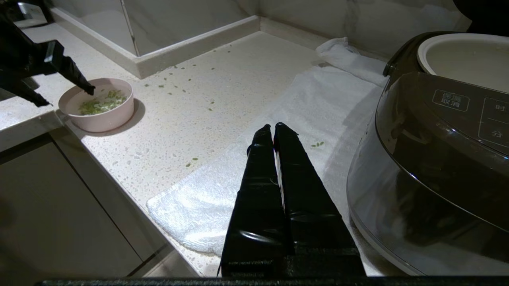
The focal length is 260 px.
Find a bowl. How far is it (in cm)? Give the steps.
Location: (100, 122)
Opposite edges: (65, 113), (133, 97)
Apparent size = √((133 − 65)² + (113 − 97)²) = 70 px
True size ≈ 12.0 cm
Distance = focal length × true size ÷ apparent size = 260 × 12.0 ÷ 70 = 44.6 cm
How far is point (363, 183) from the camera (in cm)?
26.4
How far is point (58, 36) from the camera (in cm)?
72.8
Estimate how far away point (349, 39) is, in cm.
65.2
